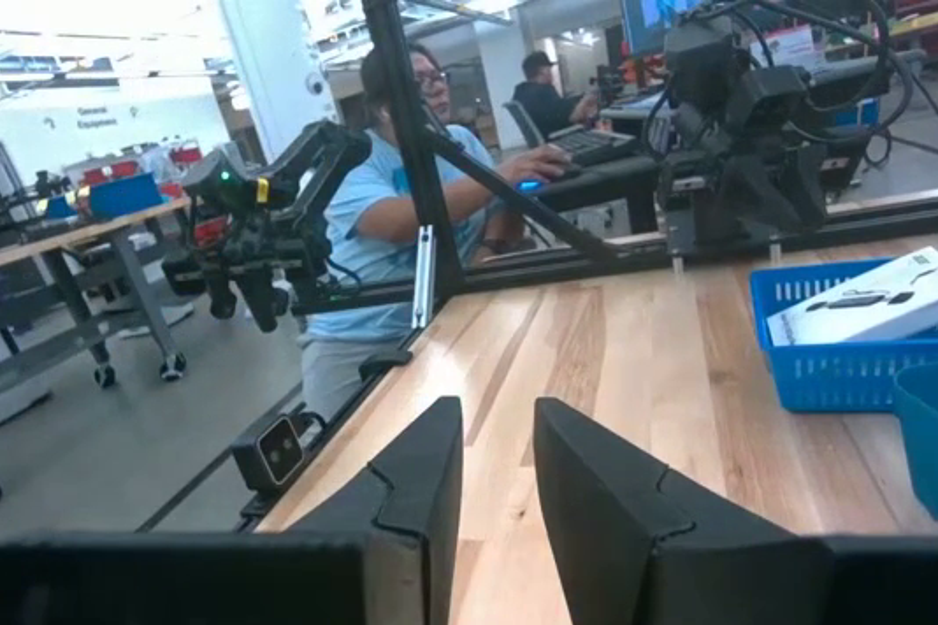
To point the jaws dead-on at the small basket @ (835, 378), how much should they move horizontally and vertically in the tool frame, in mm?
right 241 mm / down 109 mm
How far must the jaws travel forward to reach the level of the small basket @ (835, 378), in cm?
23.5 cm
